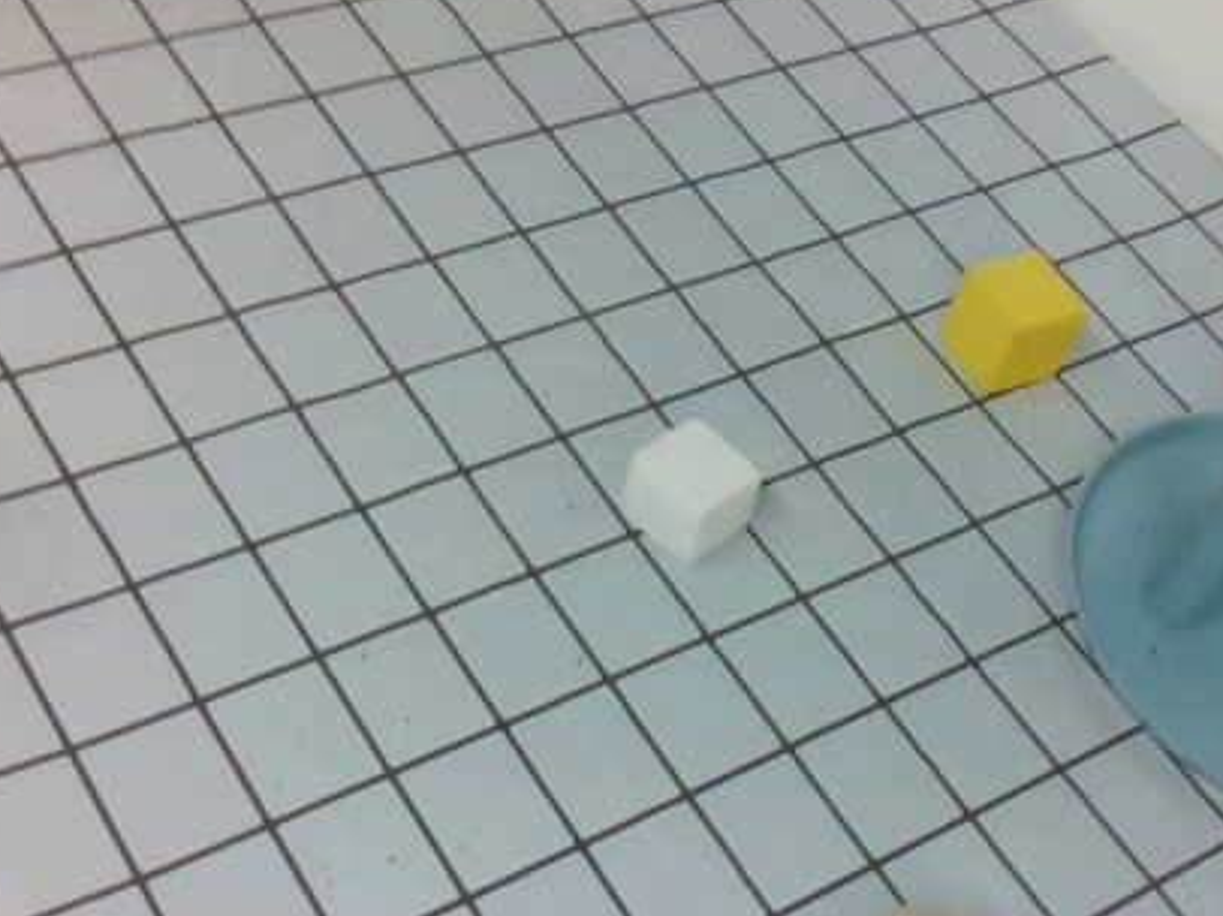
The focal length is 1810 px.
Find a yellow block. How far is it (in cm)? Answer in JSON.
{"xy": [1013, 326], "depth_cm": 66.1}
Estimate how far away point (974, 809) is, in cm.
57.6
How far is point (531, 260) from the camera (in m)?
0.672
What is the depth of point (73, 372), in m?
0.603
